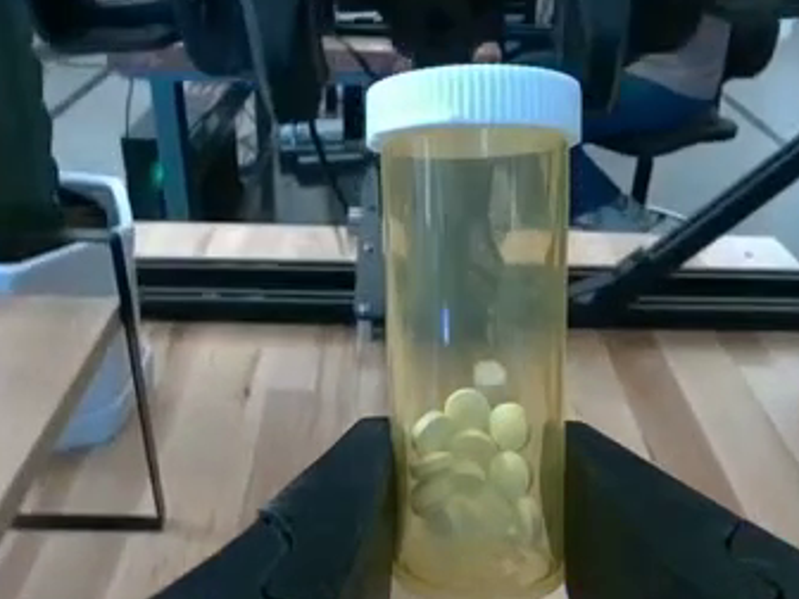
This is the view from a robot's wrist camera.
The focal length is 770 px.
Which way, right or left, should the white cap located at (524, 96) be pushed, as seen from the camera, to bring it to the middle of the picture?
Left.
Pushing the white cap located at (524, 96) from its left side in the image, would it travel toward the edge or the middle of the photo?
The edge.
